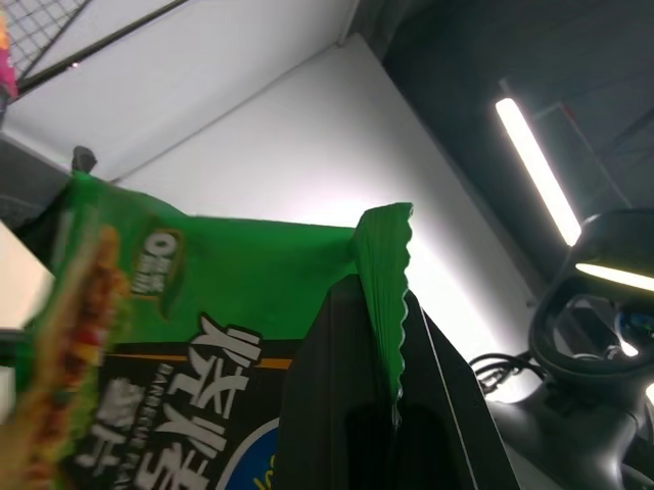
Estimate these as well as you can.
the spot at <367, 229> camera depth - 9 cm.
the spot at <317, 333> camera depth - 7 cm.
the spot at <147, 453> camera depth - 11 cm.
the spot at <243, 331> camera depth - 11 cm.
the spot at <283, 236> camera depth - 12 cm.
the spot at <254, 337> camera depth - 11 cm.
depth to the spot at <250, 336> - 11 cm.
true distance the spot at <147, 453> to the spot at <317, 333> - 8 cm.
